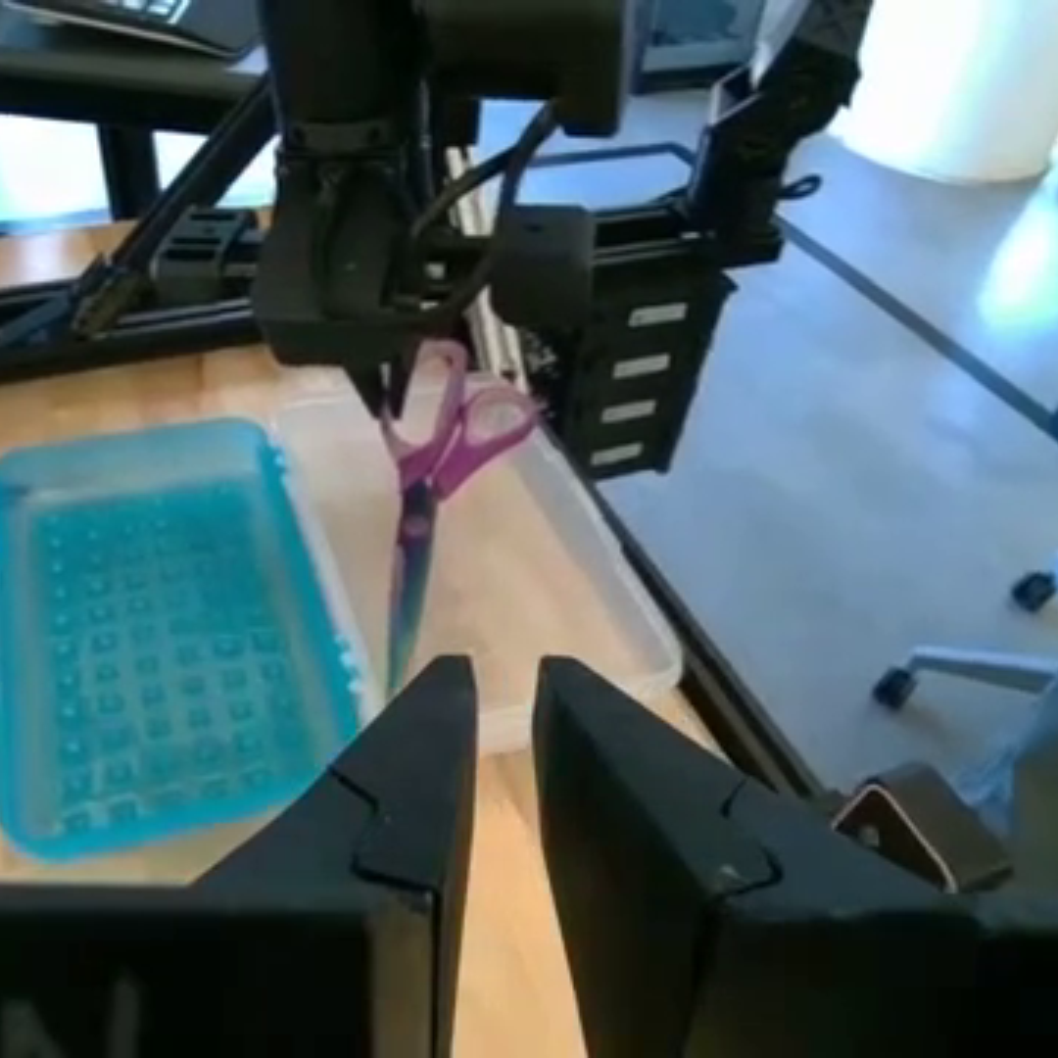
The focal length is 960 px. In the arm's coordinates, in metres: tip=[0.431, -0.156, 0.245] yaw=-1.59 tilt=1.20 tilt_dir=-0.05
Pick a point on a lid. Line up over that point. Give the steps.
Lid: pixel (536, 592)
Going straight down, the gripper lands: below the picture
Gap right in the picture: about 0.062 m
Gap up in the picture: about 0.260 m
Picture right, in the arm's axes = (cos(yaw), sin(yaw)) = (cos(-1.59), sin(-1.59)) = (-0.019, -1.000)
Picture up, in the arm's axes = (-sin(yaw), cos(yaw)) = (1.000, -0.019)
Move = gap right * picture right + gap up * picture up = 0.062 * (-0.019, -1.000) + 0.260 * (1.000, -0.019) = (0.259, -0.067) m
Target = tip + move = (0.431, -0.156) + (0.259, -0.067) = (0.690, -0.223) m
Length of the move = sqrt(0.259^2 + (-0.067)^2) = 0.268 m
Lined up already (within 0.02 m)? 0.268 >= 0.02, so no
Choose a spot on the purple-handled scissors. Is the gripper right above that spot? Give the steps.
Purple-handled scissors: pixel (439, 465)
Going straight down, the gripper lands: below the picture
Gap right in the picture: about 0.011 m
Gap up in the picture: about 0.276 m
Picture right, in the arm's axes = (cos(yaw), sin(yaw)) = (cos(-1.59), sin(-1.59)) = (-0.019, -1.000)
Picture up, in the arm's axes = (-sin(yaw), cos(yaw)) = (1.000, -0.019)
Move = gap right * picture right + gap up * picture up = 0.011 * (-0.019, -1.000) + 0.276 * (1.000, -0.019) = (0.276, -0.016) m
Target = tip + move = (0.431, -0.156) + (0.276, -0.016) = (0.707, -0.172) m
Length of the move = sqrt(0.276^2 + (-0.016)^2) = 0.276 m
Lined up (within 0.02 m)? 0.276 >= 0.02, so no
